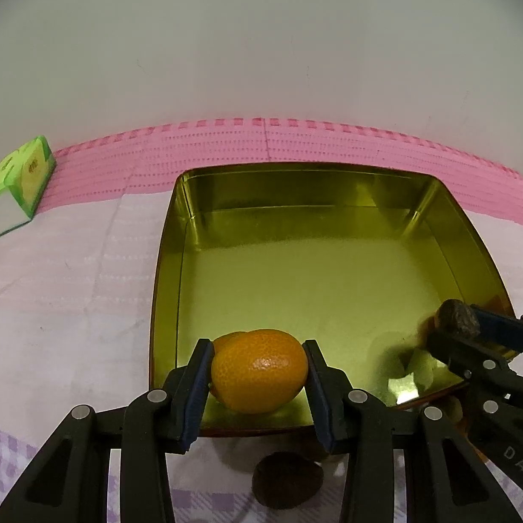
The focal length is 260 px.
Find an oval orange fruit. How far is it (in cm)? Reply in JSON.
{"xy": [260, 366], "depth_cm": 9.4}
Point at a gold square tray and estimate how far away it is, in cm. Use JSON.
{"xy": [345, 257], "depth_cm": 20.0}
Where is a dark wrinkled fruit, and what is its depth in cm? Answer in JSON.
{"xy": [286, 480], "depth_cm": 9.9}
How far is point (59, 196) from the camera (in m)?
0.252
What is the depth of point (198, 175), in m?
0.185
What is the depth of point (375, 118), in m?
0.306
